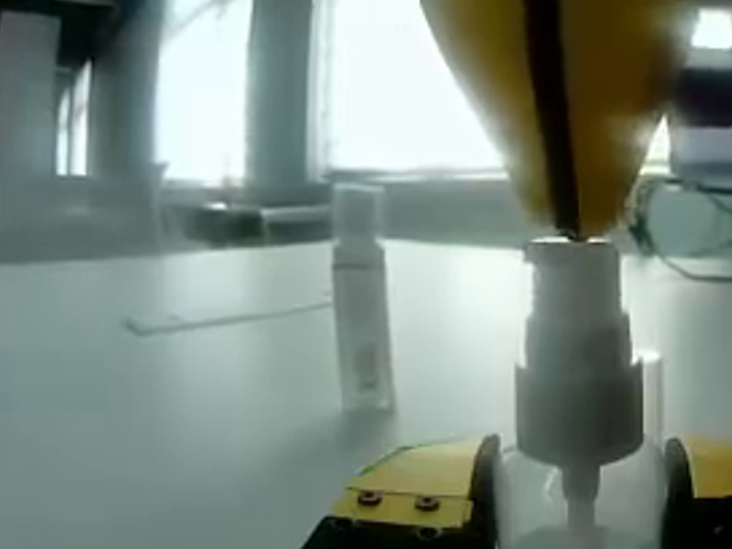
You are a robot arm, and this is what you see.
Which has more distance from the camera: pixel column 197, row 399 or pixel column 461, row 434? pixel column 197, row 399
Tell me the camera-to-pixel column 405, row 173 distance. 192.1 cm
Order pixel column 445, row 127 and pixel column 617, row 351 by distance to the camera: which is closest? pixel column 617, row 351
